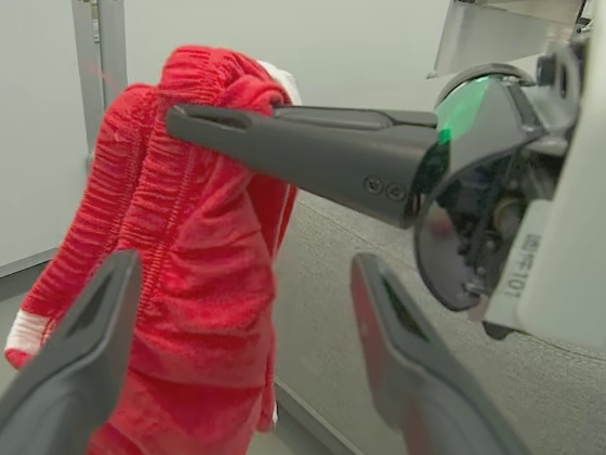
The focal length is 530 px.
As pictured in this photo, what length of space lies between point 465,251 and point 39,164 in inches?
30.63

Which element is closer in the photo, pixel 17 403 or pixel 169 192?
pixel 17 403

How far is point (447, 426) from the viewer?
2.82 inches

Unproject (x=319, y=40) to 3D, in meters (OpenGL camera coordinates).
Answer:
(0.034, 0.387, -1.122)

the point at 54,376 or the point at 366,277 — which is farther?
the point at 366,277

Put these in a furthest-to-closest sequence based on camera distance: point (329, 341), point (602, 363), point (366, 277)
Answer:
point (329, 341) > point (602, 363) > point (366, 277)

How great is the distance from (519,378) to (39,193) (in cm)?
70.5

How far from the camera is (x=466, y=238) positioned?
0.462 feet

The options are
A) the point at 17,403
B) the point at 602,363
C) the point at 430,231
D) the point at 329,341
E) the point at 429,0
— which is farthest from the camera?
the point at 429,0

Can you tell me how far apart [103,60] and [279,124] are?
73.7cm

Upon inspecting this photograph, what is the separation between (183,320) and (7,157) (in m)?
0.701

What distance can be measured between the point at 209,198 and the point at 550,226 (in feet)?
0.304

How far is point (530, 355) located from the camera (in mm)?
426

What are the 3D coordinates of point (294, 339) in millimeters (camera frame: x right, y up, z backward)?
(-8, -119, -565)

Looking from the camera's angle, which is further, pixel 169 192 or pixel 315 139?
pixel 169 192

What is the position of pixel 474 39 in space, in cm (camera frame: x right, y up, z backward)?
(98.4, 108.7, -323.7)

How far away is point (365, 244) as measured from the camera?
51.0cm

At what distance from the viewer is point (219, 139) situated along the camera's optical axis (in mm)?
157

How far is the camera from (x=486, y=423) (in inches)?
2.81

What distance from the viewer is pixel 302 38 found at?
108.0cm

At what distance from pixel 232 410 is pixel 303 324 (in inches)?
14.44

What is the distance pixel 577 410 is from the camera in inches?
16.26

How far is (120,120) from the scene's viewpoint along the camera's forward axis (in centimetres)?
17.1
